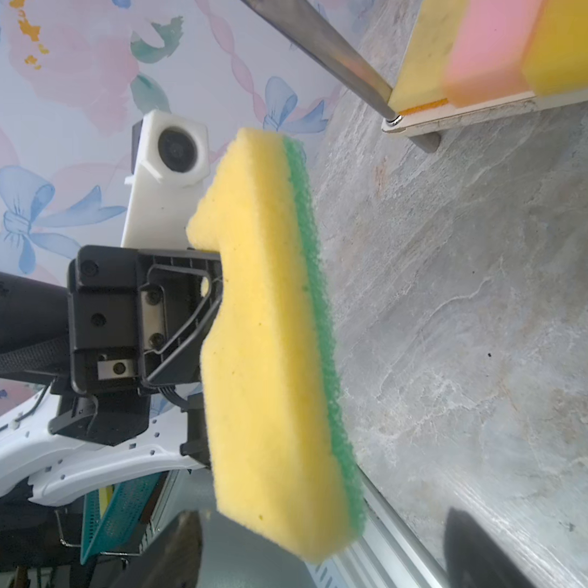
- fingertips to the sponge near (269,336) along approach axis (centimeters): 4
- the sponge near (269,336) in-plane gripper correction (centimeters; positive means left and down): 1, -3
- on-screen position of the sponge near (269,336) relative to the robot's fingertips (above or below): above
